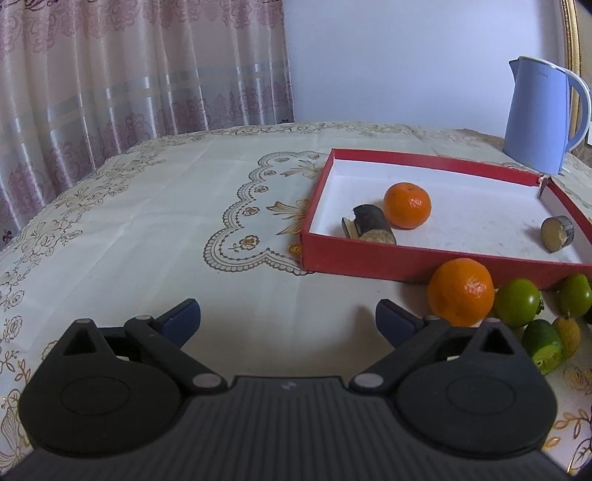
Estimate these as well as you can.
**What's the distance to the spot at column 480, row 99 from the camera position, in centimetres? Leave out the unit.**
81.3

**Estimate how far the spot at column 480, row 99 lies from the spot at column 267, row 244 in the physical scene. (Unit: centimetres) Leave out the unit.**
112.5

**Tell me the distance from the viewpoint to the spot at column 386, row 211. (Unit: centimetres) Leave out the unit.**
22.8

**Along the viewing direction, how far away is the spot at column 358, row 264, in centimetres? Leave out the unit.**
18.2

**Say how much deeper the spot at column 299, row 183 sits than the spot at column 76, row 278. (Unit: centimetres) Leave out the unit.**
12.0

**I'd like the distance from the camera to the spot at column 99, row 272. (Unit: centimetres) Leave out the unit.**
21.0

**Is the spot at column 267, row 244 less than 30 centimeters from the camera? Yes or no?**
Yes.

